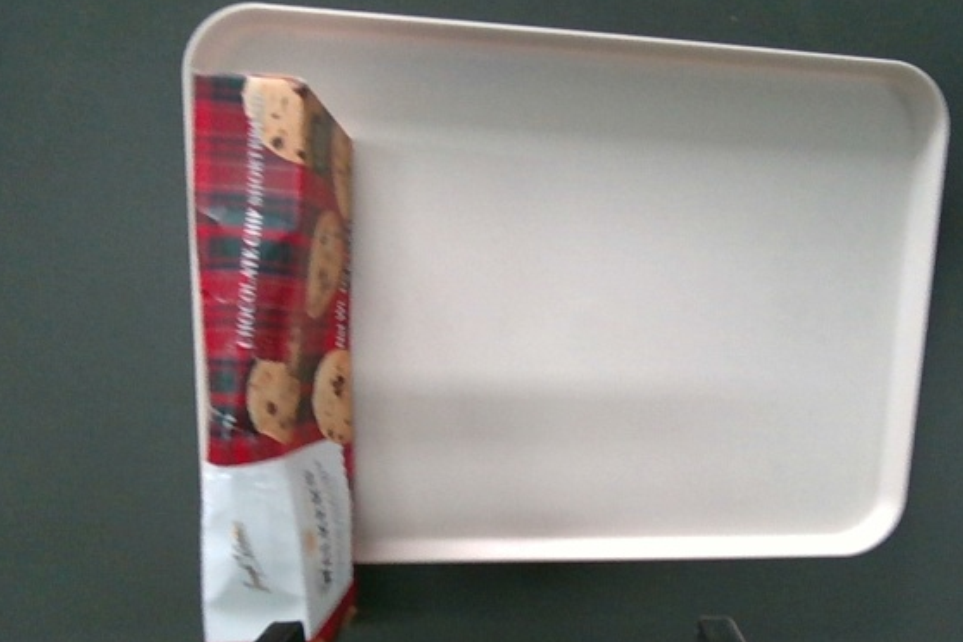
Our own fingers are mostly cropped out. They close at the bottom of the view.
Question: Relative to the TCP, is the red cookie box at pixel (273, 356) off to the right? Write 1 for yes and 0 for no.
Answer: 0

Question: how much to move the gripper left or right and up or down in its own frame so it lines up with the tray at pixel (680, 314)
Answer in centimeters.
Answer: 8.4 cm right; 6.9 cm up

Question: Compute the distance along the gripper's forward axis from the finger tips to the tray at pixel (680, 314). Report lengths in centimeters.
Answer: About 20.3 cm

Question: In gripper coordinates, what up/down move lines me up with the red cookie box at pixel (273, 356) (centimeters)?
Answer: 5.7 cm up

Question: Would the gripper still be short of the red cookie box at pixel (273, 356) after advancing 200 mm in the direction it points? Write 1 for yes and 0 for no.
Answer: 0

